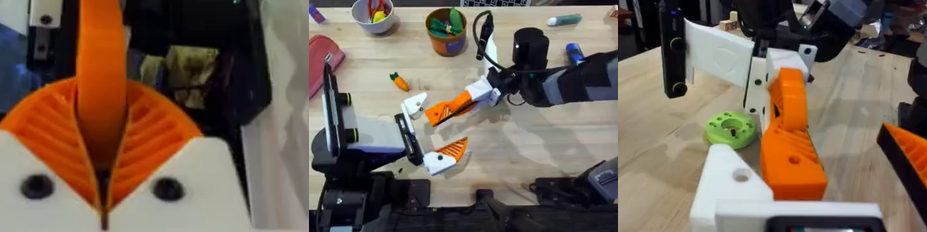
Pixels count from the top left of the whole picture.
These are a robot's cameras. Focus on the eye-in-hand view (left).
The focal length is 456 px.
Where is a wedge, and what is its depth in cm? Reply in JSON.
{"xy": [100, 75], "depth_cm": 17.1}
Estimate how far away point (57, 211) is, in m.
0.130
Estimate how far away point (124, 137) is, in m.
0.165
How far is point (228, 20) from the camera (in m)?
0.413
